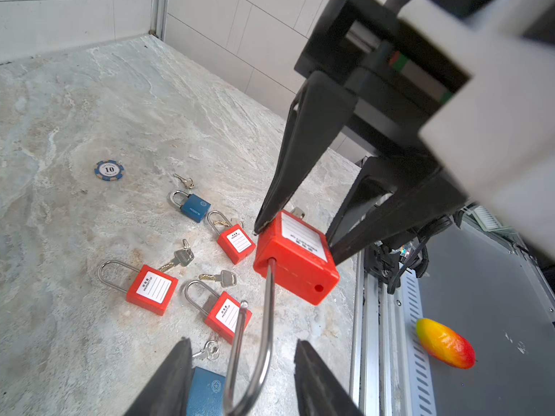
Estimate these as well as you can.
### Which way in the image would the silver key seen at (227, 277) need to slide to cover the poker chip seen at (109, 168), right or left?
Left.

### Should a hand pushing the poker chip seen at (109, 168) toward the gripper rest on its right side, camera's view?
No.

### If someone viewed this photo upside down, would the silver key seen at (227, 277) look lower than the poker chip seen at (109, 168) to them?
No.

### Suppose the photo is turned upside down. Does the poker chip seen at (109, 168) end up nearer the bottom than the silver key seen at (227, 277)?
Yes.

